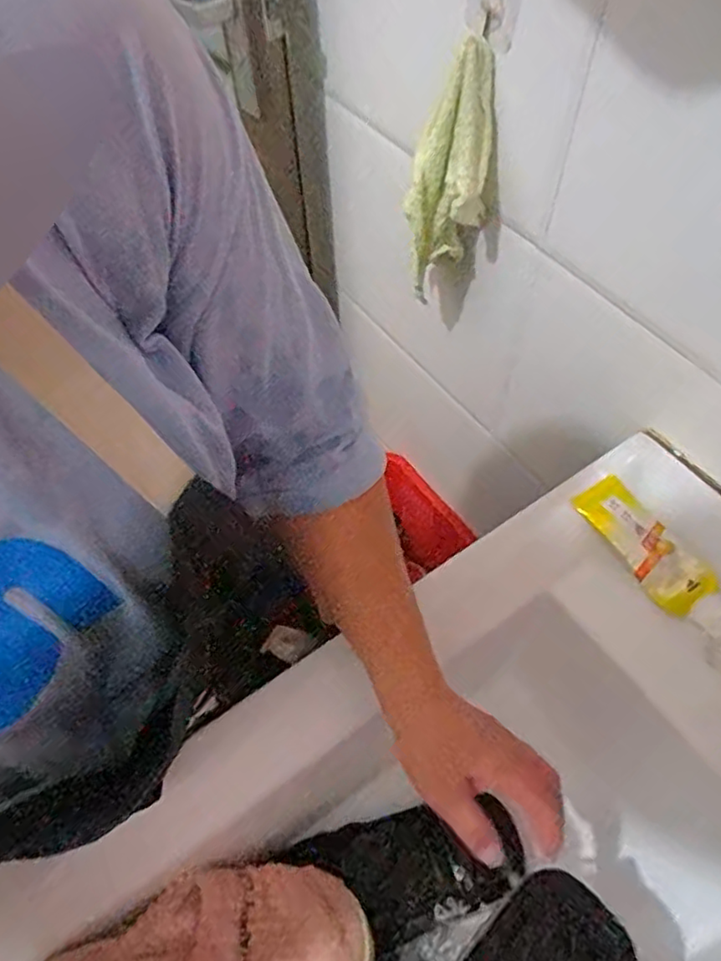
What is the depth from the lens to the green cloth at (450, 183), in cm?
59.8
